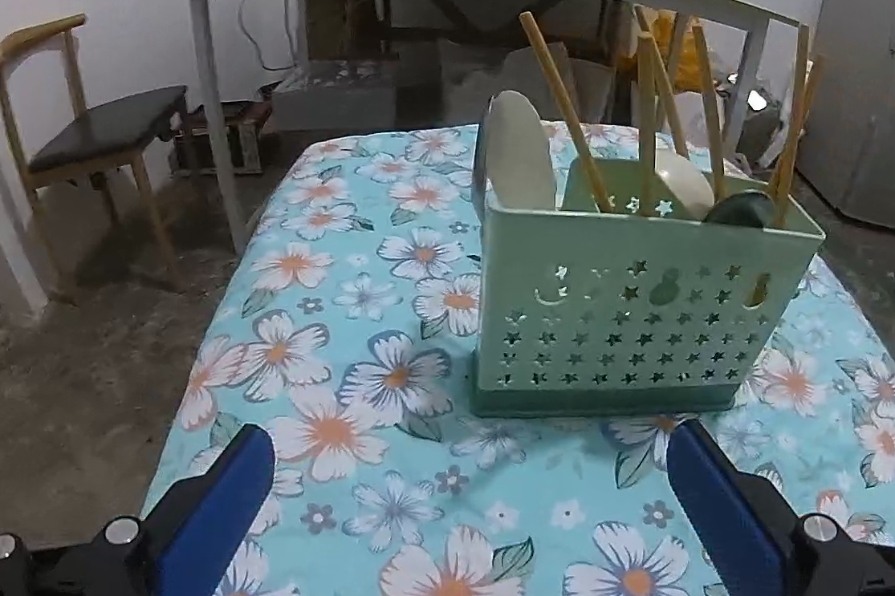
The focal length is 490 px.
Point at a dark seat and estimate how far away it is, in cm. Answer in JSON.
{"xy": [92, 136], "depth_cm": 82.7}
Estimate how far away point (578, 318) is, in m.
0.24
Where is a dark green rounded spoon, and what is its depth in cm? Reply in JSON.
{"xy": [738, 208], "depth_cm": 20.3}
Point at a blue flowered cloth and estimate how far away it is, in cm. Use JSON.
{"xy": [389, 505], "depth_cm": 23.7}
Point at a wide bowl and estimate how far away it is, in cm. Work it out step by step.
Pixel: (522, 152)
Endpoints: (483, 156), (549, 148)
Apparent span = sqrt((549 - 483)^2 + (156 - 148)^2) = 66 px
Real span: about 3.1 cm
Depth = focal length * real span / apparent span = 490 * 3.1 / 66 = 23.0 cm
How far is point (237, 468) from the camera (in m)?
0.09
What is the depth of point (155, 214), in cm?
92.0
